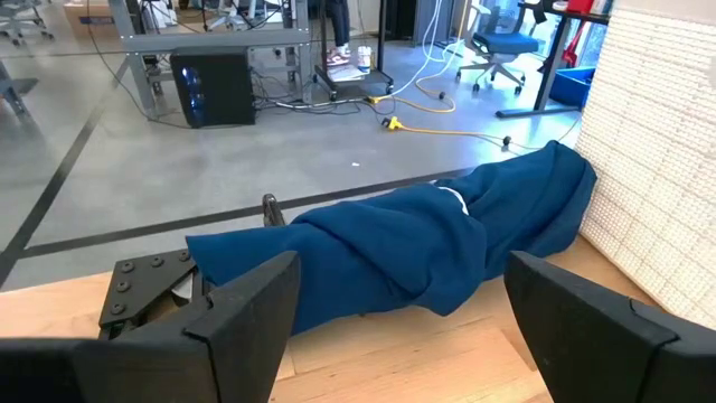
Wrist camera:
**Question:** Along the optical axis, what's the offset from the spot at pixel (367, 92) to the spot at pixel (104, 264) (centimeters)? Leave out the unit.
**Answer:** -158

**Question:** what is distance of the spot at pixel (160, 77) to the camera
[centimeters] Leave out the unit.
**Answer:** 266

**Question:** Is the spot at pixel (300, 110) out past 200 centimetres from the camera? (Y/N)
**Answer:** Y

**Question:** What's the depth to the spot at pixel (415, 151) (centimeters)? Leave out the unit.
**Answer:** 231

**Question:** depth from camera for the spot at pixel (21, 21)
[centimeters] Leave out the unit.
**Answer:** 347

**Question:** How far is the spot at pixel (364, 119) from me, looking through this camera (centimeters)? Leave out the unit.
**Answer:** 269

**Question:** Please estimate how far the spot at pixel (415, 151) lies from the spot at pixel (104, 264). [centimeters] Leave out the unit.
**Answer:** 173

